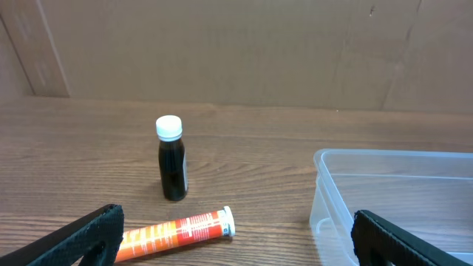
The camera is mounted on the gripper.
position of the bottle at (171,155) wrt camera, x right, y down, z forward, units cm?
-8.0, 2.6, 29.1

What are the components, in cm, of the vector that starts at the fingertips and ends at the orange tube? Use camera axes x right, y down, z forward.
-8.2, 7.4, 15.3

